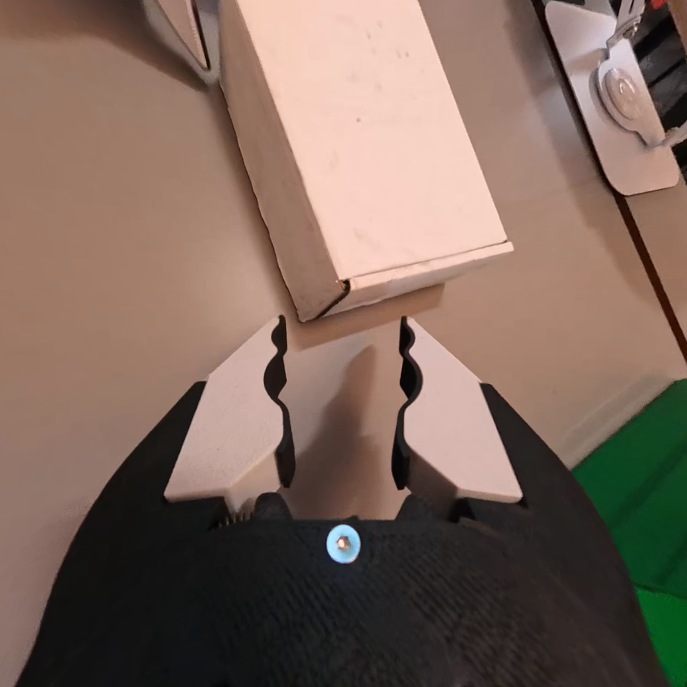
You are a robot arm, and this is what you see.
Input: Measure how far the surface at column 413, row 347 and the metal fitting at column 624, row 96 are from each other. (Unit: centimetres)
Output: approximately 46.1cm
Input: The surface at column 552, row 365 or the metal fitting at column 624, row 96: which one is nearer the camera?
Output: the surface at column 552, row 365
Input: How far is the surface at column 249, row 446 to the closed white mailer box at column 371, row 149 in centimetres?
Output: approximately 13.6cm
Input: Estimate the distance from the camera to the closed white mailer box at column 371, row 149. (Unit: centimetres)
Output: approximately 13.3cm
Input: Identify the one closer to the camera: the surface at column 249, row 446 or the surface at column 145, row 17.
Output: the surface at column 249, row 446
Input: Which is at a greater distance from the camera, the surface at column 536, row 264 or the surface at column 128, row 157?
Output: the surface at column 536, row 264
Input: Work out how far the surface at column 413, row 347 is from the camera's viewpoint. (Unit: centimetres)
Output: approximately 10.6cm
